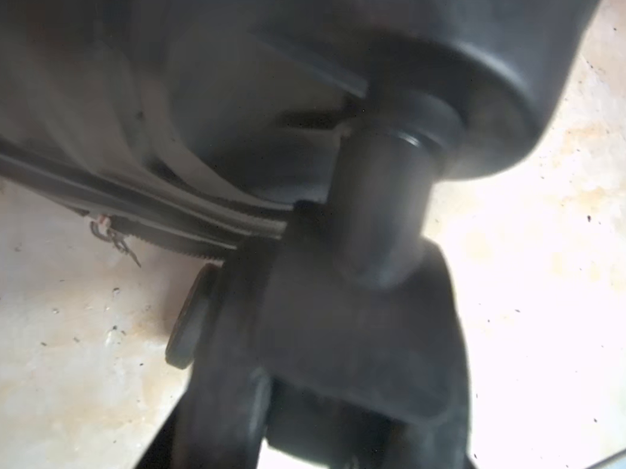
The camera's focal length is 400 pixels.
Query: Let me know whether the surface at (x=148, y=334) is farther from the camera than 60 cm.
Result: nope
